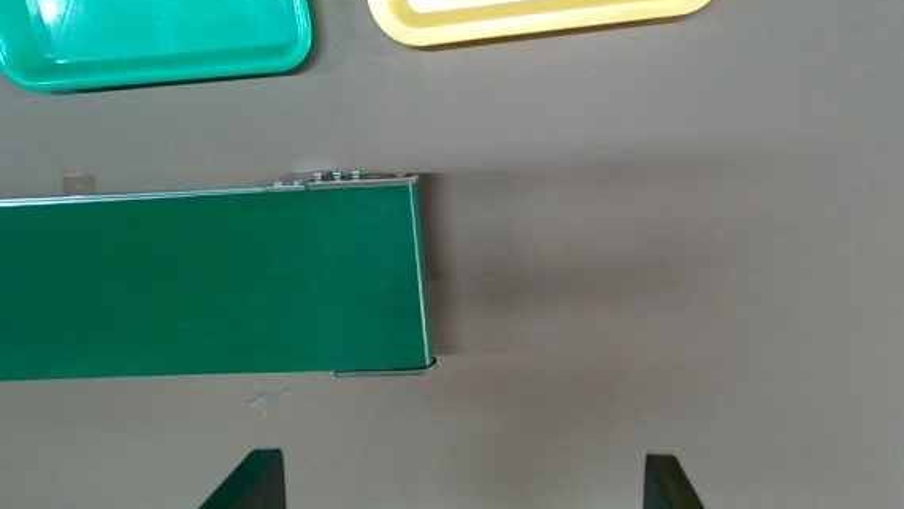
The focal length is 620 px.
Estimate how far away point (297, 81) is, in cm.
49.8
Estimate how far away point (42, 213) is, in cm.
46.4
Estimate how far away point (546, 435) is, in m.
0.586
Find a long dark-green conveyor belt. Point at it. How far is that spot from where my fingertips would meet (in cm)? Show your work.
Where the fingertips would meet: pixel (471, 468), depth ≈ 16.4 cm
Long dark-green conveyor belt: pixel (208, 284), depth ≈ 47.7 cm
Ahead = object depth − fingertip depth = 47.7 − 16.4 = 31.3 cm
Right of the fingertips ≈ -22.6 cm
Down from the fingertips ≈ -2.9 cm
Distance = √(ahead² + right² + down²) = √(31.3² + (-22.6)² + (-2.9)²) = 38.7 cm
